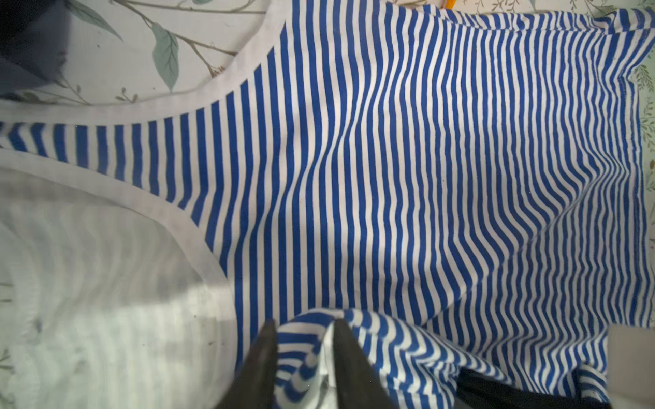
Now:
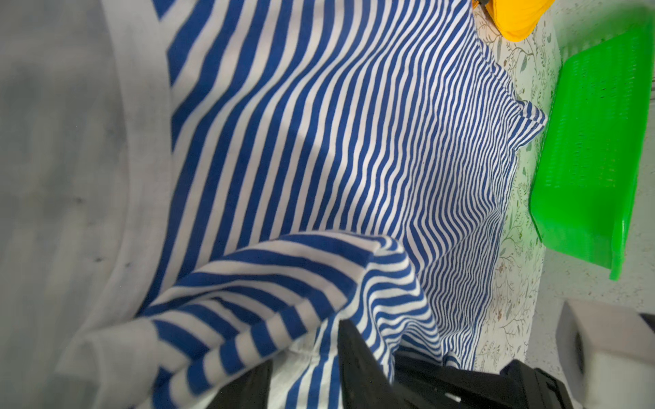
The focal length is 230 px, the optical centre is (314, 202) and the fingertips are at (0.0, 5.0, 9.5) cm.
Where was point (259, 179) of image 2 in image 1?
[282, 269]
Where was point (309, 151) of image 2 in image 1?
[312, 232]
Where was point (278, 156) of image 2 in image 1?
[291, 247]
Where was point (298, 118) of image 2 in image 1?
[297, 214]
